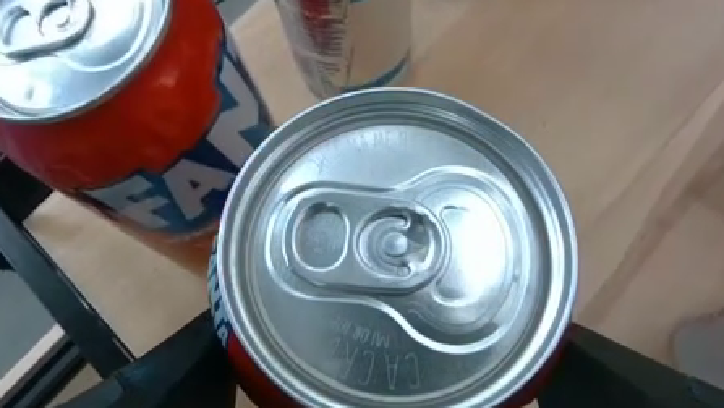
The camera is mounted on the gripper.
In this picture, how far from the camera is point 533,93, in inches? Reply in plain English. The distance between the lens and point 533,93 is 9.4 inches.
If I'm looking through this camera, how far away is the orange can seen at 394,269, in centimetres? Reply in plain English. Seen from the camera, the orange can seen at 394,269 lies at a depth of 8.4 centimetres.
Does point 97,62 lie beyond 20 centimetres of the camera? no
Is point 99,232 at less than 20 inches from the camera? yes
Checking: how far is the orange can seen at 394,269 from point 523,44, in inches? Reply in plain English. The vector from the orange can seen at 394,269 to point 523,44 has a length of 7.8 inches.
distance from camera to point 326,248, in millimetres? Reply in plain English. Relative to the camera, point 326,248 sits at a depth of 85 millimetres.
